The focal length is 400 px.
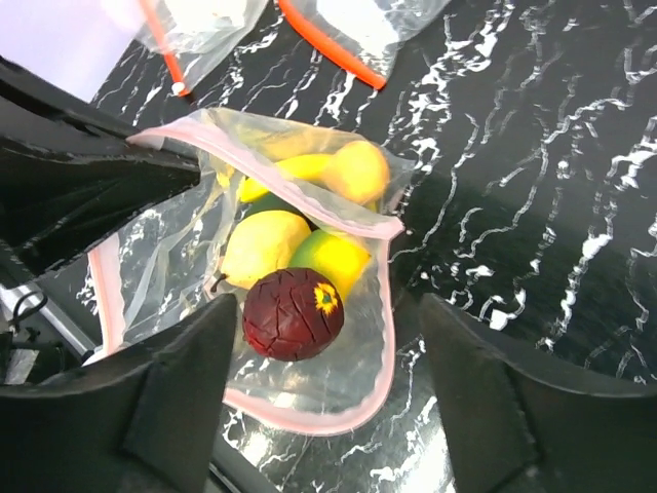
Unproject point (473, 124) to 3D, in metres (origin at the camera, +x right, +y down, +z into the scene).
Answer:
(0.152, -0.136, 0.431)

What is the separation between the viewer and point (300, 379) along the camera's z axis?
40.1cm

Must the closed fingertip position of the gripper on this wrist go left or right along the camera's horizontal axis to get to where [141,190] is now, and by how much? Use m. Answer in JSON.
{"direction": "left", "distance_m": 0.078}

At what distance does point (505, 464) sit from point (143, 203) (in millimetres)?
165

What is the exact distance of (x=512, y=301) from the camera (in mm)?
374

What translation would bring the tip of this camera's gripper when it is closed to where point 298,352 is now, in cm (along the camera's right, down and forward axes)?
(-2.0, 4.6, 11.0)

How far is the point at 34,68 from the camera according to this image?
59.4 centimetres

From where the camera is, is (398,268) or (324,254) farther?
(398,268)

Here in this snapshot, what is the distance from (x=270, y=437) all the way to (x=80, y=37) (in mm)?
655

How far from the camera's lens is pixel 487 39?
1.483ft

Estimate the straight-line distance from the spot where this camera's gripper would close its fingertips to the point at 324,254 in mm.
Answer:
155

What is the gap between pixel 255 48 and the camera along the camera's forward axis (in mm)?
559

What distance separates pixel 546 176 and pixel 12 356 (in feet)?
2.004

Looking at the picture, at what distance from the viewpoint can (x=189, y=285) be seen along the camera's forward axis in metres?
0.486

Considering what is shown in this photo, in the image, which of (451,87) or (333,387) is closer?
(333,387)

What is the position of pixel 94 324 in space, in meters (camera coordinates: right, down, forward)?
(-0.311, 0.096, 0.521)

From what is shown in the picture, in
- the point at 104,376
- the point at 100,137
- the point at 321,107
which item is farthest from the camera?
the point at 321,107

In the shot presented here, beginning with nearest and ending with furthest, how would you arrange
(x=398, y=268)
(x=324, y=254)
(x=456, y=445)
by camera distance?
(x=456, y=445), (x=324, y=254), (x=398, y=268)

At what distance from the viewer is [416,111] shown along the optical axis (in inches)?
17.96

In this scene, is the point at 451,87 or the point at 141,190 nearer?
the point at 141,190

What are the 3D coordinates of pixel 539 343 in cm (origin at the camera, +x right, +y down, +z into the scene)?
(18.6, 8.3, 35.8)

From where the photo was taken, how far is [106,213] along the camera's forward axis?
0.540ft

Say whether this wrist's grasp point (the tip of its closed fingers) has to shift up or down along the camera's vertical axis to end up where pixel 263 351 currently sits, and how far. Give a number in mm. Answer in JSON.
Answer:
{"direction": "down", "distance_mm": 46}

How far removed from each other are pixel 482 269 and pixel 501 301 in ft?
0.113

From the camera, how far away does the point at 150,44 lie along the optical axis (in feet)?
2.025

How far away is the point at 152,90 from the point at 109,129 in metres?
0.530
